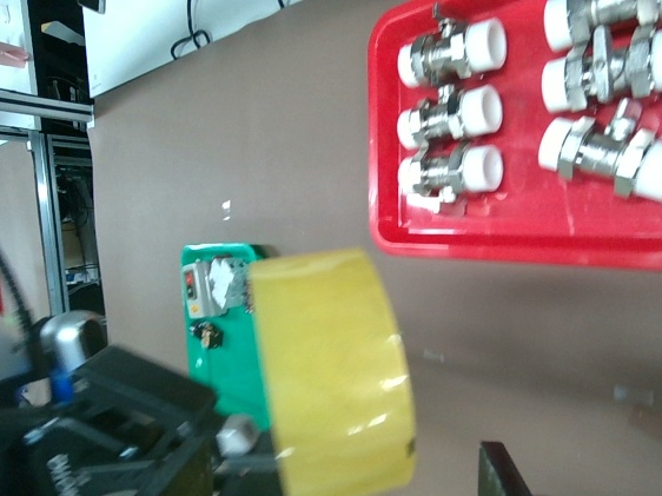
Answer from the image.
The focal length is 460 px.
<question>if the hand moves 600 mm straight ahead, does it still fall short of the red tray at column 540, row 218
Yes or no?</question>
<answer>no</answer>
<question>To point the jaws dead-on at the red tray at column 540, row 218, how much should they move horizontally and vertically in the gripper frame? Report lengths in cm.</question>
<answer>right 16.3, up 9.0</answer>
